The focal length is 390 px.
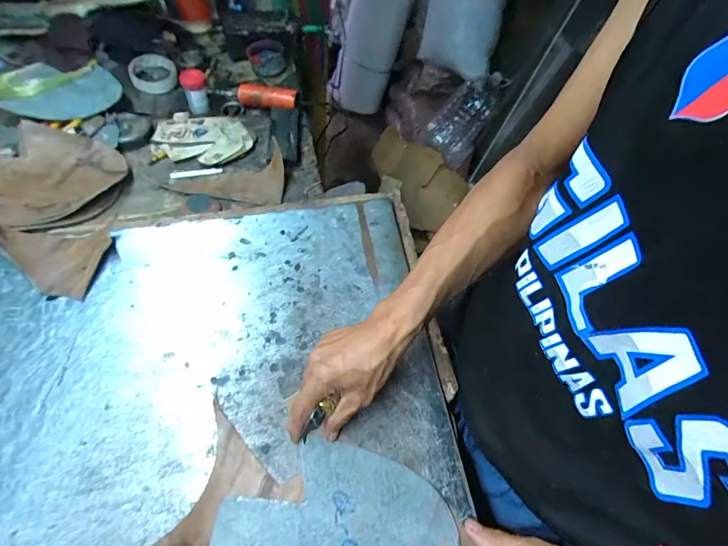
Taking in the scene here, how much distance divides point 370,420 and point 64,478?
0.302 m

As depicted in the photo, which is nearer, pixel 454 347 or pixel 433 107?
pixel 454 347

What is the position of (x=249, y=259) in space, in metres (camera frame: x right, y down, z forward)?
(-0.155, -0.018, 0.534)

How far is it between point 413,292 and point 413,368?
11.2 cm

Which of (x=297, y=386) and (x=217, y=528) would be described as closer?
(x=217, y=528)

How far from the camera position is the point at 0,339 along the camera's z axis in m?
0.452

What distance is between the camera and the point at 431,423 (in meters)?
0.429

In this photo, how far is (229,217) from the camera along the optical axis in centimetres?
56.8

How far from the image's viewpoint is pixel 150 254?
531mm

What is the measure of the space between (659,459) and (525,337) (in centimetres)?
15.5

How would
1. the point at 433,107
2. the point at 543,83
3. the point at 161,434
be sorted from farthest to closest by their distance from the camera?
1. the point at 433,107
2. the point at 543,83
3. the point at 161,434

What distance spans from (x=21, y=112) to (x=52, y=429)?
57.1 centimetres

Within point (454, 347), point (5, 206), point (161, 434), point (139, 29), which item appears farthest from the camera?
point (139, 29)

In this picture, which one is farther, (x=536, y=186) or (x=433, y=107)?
(x=433, y=107)

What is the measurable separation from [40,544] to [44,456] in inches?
3.03

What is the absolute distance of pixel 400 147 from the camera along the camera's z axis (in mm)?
1766

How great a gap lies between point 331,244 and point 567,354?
0.346m

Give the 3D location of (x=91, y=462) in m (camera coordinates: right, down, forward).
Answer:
(-0.270, 0.187, 0.390)

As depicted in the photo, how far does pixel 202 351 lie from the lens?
461 millimetres

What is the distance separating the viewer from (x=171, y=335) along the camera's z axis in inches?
18.44

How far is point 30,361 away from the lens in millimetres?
441

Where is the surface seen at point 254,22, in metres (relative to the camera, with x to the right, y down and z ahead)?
(-0.234, -0.536, 0.844)

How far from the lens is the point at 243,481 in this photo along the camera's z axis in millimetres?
386
